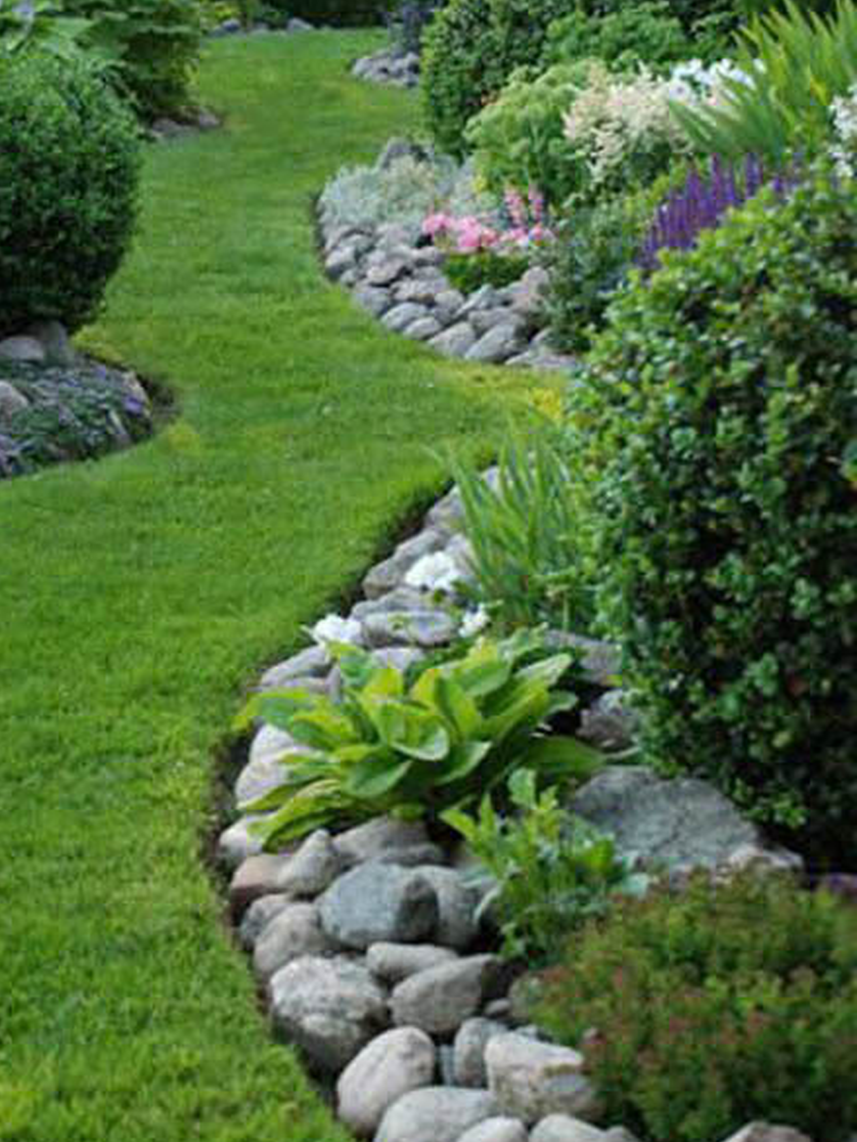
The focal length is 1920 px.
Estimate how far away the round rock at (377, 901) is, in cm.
313.1
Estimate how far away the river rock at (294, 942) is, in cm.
318.2
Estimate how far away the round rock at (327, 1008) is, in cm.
296.1
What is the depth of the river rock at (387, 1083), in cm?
280.5
